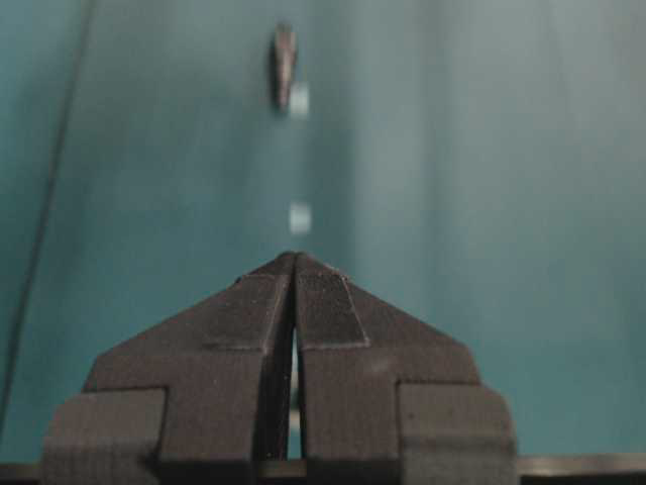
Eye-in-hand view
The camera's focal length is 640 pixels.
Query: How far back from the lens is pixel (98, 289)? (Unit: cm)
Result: 34.4cm
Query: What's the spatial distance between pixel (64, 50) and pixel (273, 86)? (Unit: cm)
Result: 13.6cm
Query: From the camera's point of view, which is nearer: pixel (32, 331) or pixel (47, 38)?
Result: Pixel (32, 331)
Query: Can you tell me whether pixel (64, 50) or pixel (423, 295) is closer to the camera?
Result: Pixel (423, 295)
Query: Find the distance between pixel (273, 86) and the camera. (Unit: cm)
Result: 40.4cm
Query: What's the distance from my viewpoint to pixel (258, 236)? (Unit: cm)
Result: 36.2cm
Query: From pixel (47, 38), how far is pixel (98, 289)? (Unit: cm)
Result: 17.8cm
